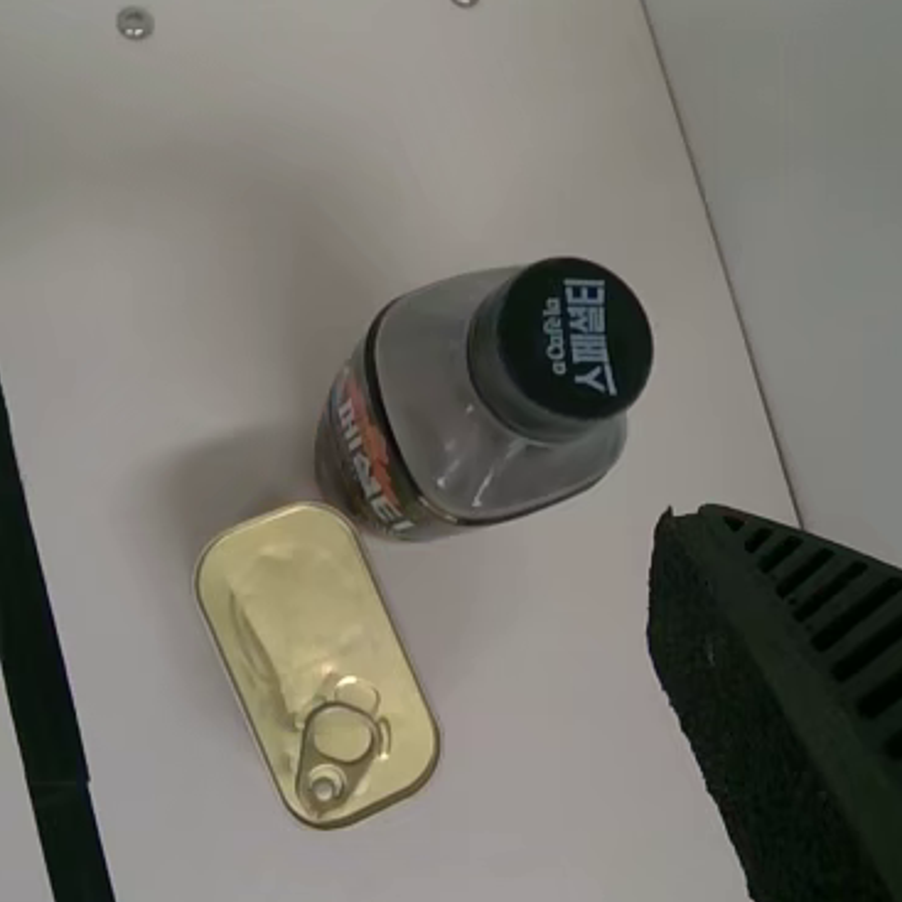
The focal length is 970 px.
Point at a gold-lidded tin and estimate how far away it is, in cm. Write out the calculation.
Location: (310, 650)
Edge pixels: (256, 520), (378, 808)
Size in the image = sqrt((378 - 256)^2 + (808 - 520)^2) = 313 px
True size: about 9.8 cm
Distance from the camera = focal length * true size / size in the image = 970 * 9.8 / 313 = 30.4 cm
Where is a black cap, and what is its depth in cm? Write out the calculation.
Location: (568, 330)
Edge pixels: (477, 316), (653, 360)
Size in the image = sqrt((653 - 477)^2 + (360 - 316)^2) = 181 px
True size: about 4.1 cm
Distance from the camera = focal length * true size / size in the image = 970 * 4.1 / 181 = 22.0 cm
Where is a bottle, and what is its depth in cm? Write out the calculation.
Location: (475, 409)
Edge pixels: (454, 279), (510, 516)
Size in the image = sqrt((510 - 454)^2 + (516 - 279)^2) = 244 px
True size: about 6.3 cm
Distance from the camera = focal length * true size / size in the image = 970 * 6.3 / 244 = 25.0 cm
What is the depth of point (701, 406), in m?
0.41
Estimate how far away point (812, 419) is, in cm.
40.2
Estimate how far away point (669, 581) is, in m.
0.11
